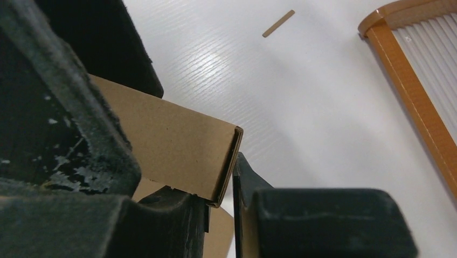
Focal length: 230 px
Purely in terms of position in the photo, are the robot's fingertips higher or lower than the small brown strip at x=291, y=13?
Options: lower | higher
lower
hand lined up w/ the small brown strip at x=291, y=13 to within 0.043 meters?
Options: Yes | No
No
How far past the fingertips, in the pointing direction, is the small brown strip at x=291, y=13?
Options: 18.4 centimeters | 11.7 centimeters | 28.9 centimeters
18.4 centimeters
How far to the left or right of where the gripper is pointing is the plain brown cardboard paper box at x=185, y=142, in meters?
0.011 meters left.
